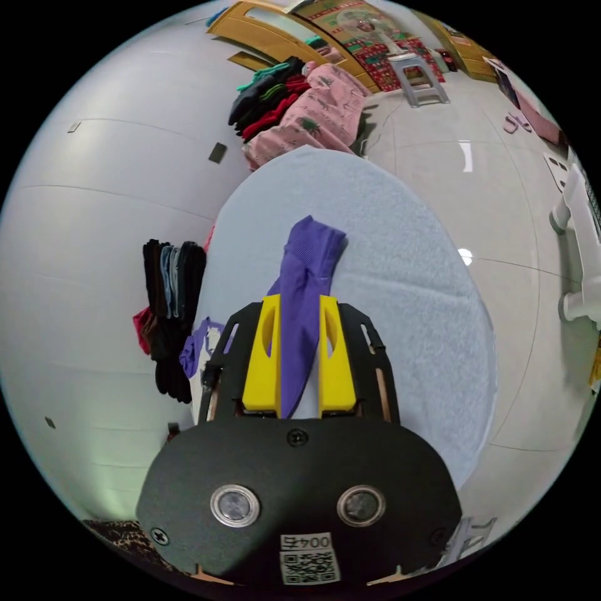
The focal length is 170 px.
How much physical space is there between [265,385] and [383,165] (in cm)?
153.0

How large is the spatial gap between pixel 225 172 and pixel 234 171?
67mm

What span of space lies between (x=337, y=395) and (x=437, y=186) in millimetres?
1248

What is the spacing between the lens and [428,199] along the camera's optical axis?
2.435ft

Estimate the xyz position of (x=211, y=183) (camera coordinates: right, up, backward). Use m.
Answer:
(-0.611, 0.832, -0.925)

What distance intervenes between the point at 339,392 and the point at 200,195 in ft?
4.373

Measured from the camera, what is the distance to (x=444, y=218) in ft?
2.235

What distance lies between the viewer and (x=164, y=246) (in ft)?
2.308

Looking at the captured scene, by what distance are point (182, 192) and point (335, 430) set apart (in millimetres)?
1336

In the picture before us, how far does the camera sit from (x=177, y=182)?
0.776 metres

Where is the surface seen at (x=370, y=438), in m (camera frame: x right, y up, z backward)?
(0.022, -0.042, -0.043)

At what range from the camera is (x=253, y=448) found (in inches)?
1.62

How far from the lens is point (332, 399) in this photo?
6.2 centimetres

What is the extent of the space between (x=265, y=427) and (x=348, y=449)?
0.088 feet

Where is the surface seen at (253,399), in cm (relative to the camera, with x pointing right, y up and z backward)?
(-1.9, -3.7, -6.1)

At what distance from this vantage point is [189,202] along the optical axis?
0.879 metres

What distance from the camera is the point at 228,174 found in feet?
3.175

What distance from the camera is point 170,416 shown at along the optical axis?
122.6 centimetres
